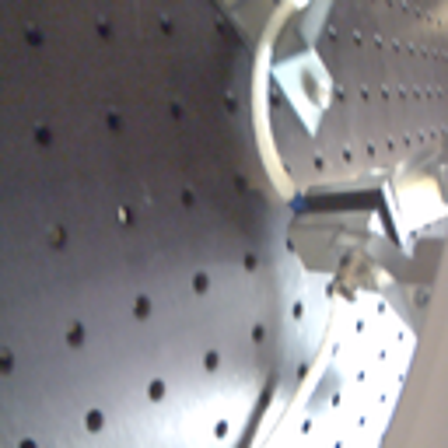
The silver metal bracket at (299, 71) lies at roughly 0.16 metres from the camera.
